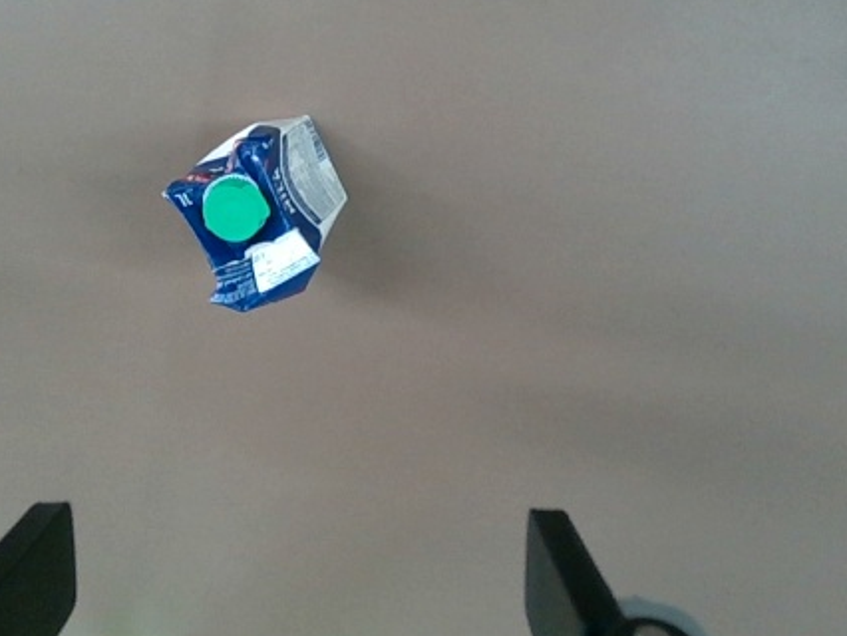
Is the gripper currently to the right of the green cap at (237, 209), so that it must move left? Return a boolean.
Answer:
True
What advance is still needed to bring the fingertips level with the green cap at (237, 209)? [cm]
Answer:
About 23.3 centimetres
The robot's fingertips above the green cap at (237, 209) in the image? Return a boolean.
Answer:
False
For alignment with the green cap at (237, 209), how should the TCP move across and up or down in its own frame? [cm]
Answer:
Left: 4.8 centimetres / up: 5.2 centimetres
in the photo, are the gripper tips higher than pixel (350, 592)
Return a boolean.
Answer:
True
